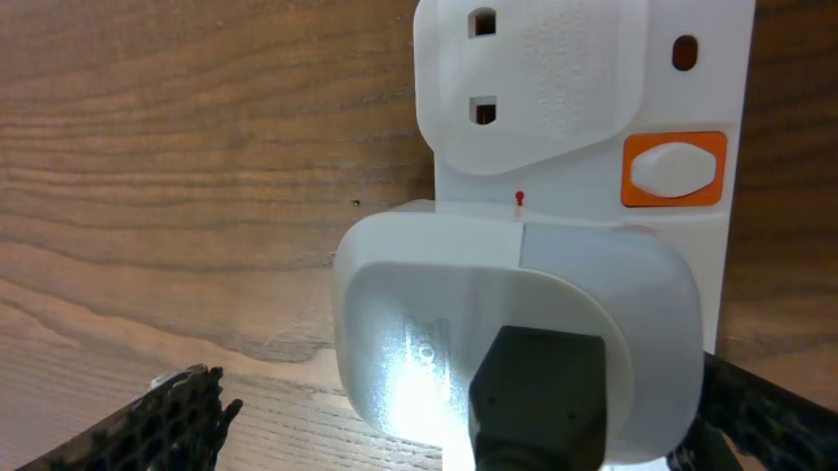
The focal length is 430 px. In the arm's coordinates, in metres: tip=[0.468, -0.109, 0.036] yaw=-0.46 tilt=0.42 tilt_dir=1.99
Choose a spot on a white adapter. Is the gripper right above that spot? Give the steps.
White adapter: pixel (580, 92)
Going straight down, the gripper lands at: (414, 389)
Offset right in the image: about 0.032 m
Offset up in the image: about 0.065 m
Image right, in the arm's axes = (cos(yaw), sin(yaw)) = (cos(-0.46), sin(-0.46)) = (0.896, -0.444)
Image up, in the arm's axes = (-sin(yaw), cos(yaw)) = (0.444, 0.896)
Move = offset right * image right + offset up * image up = 0.032 * (0.896, -0.444) + 0.065 * (0.444, 0.896) = (0.058, 0.044) m
New position = tip + move = (0.468, -0.109) + (0.058, 0.044) = (0.526, -0.065) m
Length of the move = sqrt(0.058^2 + 0.044^2) = 0.073 m
Lined up (within 0.02 m)? 0.073 >= 0.02, so no
